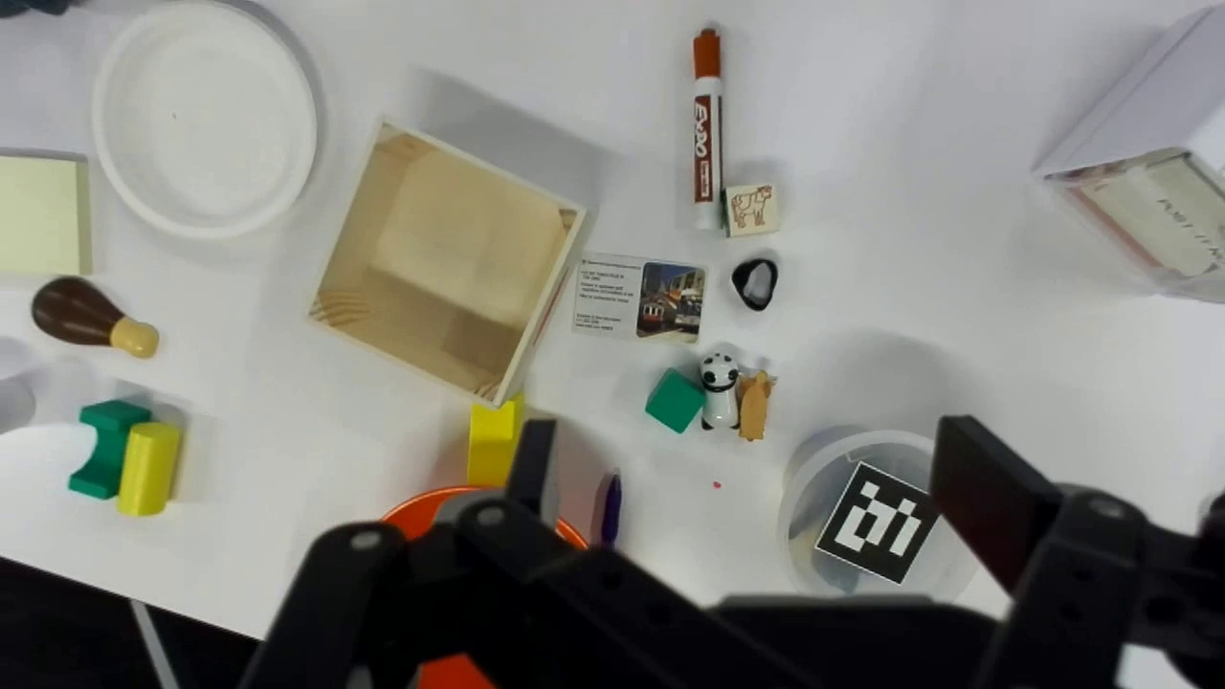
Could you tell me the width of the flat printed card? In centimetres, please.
5.1 cm.
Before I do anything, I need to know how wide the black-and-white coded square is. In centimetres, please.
5.7 cm.
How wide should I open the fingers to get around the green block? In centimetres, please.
3.2 cm.
